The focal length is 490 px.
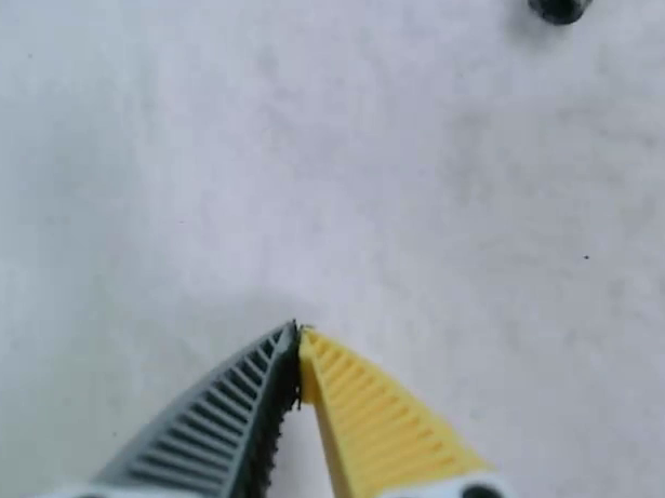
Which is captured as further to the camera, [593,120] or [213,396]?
[593,120]

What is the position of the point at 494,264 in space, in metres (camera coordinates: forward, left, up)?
(0.143, -0.047, -0.004)

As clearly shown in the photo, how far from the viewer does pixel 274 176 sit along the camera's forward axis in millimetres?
159

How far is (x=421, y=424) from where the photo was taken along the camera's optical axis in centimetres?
9.2

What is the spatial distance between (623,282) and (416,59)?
92mm

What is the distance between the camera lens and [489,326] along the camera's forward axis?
13.9 centimetres

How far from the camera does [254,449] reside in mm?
87

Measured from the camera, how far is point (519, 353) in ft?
0.447

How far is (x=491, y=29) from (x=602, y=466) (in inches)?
5.23

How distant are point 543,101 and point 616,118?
0.022 meters

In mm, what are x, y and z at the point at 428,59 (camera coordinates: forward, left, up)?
(160, -31, 62)

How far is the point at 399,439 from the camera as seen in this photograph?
8.9 centimetres

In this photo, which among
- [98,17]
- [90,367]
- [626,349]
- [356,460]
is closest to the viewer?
[356,460]

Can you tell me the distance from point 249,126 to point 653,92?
0.126 metres

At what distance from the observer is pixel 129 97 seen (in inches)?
6.84

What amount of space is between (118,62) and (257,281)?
0.321 ft

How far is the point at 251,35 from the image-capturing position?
0.172m

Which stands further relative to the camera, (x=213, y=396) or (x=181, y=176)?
(x=181, y=176)

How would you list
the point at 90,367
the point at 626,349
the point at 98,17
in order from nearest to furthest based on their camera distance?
the point at 626,349
the point at 90,367
the point at 98,17

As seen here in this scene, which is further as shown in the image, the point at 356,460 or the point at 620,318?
the point at 620,318

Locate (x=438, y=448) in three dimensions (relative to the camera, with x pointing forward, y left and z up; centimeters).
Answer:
(8.6, -1.9, -3.5)

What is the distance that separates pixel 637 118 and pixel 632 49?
0.023m

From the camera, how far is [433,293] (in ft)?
0.471
